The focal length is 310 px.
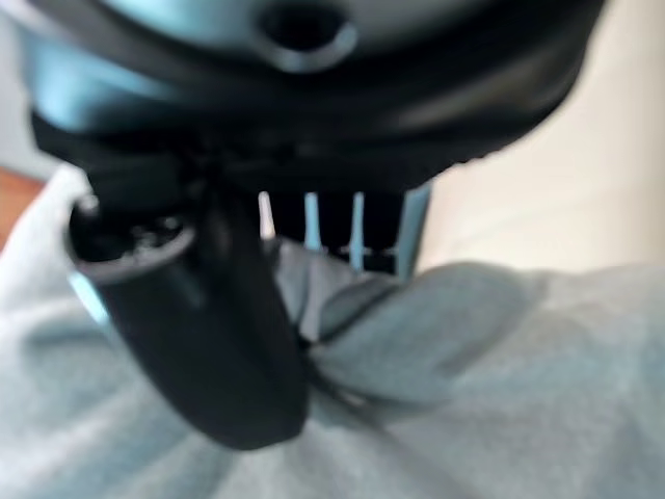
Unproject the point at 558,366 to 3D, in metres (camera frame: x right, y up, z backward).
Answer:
(0.080, -0.037, -0.110)

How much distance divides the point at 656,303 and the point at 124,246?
173mm

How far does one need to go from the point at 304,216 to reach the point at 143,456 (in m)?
0.100

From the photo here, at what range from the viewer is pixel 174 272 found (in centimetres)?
5.9

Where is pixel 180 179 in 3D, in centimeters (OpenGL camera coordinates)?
(-2.9, 1.6, -6.1)

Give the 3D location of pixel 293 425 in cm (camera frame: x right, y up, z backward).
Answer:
(-1.1, -4.9, -9.3)

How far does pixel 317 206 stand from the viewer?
0.117m

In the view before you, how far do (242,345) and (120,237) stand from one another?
3.5cm

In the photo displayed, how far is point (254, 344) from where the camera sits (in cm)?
7.3

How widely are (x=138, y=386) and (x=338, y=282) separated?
0.078 meters

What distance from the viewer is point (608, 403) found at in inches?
4.20

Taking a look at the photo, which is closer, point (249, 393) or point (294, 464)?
point (249, 393)

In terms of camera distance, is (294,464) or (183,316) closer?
(183,316)

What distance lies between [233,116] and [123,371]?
103mm

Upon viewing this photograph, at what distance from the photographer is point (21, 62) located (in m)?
0.046

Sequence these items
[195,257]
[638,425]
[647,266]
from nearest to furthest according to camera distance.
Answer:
1. [195,257]
2. [638,425]
3. [647,266]

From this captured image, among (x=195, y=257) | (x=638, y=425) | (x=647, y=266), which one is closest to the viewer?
(x=195, y=257)

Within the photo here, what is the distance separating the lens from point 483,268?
11.2 cm

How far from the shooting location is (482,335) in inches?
4.35

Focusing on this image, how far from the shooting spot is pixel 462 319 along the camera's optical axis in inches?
4.27

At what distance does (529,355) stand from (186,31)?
130mm

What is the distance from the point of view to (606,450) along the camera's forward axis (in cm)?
10.3

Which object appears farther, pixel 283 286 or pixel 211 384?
pixel 283 286
